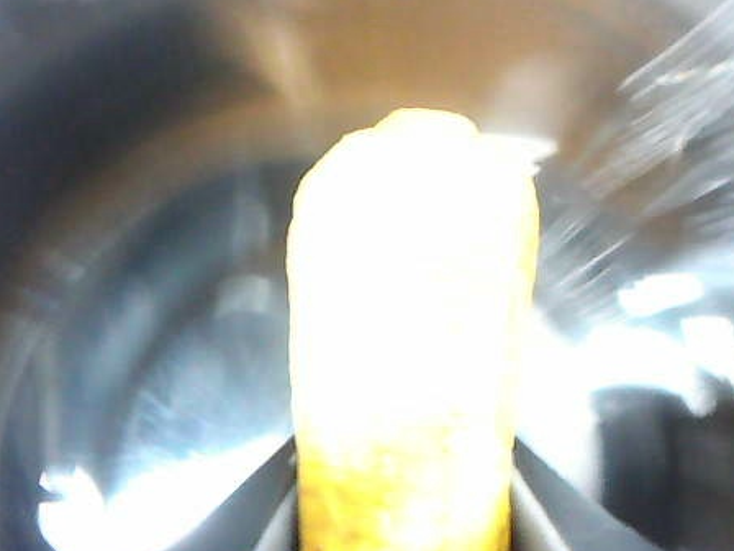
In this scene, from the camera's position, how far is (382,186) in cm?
9.6

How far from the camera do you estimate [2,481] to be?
20.1 centimetres

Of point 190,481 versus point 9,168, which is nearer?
point 9,168

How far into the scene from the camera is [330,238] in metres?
0.10

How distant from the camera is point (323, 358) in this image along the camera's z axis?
0.10m

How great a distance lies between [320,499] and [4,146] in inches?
5.59

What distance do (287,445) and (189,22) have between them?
131 mm

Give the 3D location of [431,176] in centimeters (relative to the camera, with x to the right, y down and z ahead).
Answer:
(0.8, -1.3, 9.6)

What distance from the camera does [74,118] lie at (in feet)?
0.65

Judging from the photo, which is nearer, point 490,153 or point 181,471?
point 490,153

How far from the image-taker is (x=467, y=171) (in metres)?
0.10

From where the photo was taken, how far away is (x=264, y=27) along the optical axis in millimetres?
207

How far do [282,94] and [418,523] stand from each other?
142mm

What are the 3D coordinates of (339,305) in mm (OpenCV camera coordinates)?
(-3, 4, 96)

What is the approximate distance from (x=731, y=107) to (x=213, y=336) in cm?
17.4

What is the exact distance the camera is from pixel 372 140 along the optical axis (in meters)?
0.10

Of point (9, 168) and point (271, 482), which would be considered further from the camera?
point (9, 168)

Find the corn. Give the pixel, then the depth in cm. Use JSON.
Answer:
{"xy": [410, 409], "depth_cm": 9.4}
